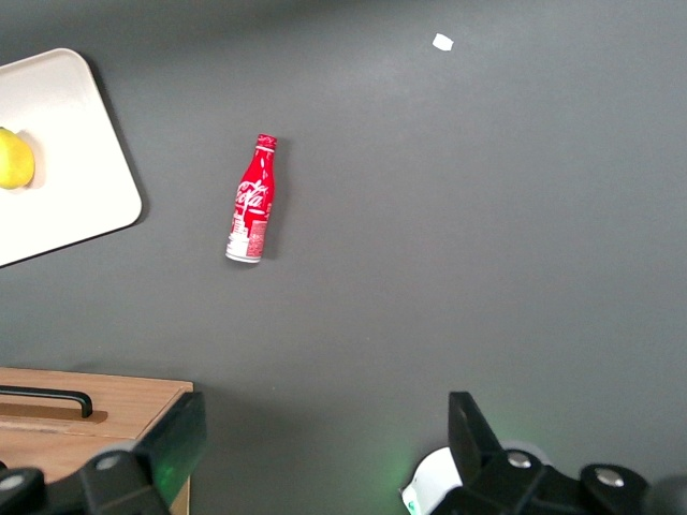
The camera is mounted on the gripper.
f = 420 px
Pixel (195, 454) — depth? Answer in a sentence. It's roughly 13.6 centimetres from the lens.
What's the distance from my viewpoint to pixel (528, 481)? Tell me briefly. Estimated at 8.9 centimetres.
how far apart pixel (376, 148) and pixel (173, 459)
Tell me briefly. Just about 55.7 centimetres.
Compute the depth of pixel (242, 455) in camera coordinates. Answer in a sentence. It's roughly 69.0 centimetres from the lens.
